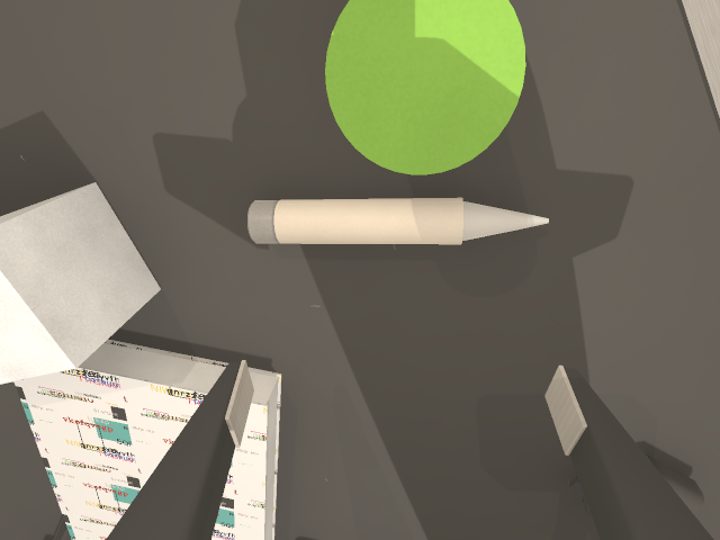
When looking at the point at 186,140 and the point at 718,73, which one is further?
the point at 718,73

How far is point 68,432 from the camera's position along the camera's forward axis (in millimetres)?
239

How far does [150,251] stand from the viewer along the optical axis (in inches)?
7.91

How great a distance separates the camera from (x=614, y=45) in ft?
0.450

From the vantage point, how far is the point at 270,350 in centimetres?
21.9

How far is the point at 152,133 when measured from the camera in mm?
173

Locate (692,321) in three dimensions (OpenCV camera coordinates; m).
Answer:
(0.136, 0.021, 0.178)

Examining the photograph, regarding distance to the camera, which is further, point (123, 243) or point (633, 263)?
point (123, 243)

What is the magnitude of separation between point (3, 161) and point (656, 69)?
25.6 centimetres

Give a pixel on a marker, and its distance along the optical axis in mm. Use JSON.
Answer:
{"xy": [379, 221], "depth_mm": 159}

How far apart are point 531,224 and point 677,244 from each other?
59mm

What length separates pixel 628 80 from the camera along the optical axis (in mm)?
141

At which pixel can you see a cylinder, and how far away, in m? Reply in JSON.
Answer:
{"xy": [424, 79], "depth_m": 0.082}

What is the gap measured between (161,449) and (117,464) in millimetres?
36

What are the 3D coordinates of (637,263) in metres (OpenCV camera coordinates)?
(0.109, -0.002, 0.170)

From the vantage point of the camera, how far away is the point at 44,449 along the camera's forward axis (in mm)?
250

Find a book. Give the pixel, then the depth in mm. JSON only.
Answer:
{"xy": [134, 426], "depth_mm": 228}

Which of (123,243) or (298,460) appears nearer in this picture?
(123,243)

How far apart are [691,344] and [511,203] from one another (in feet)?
0.333

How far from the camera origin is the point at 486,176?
0.532 feet
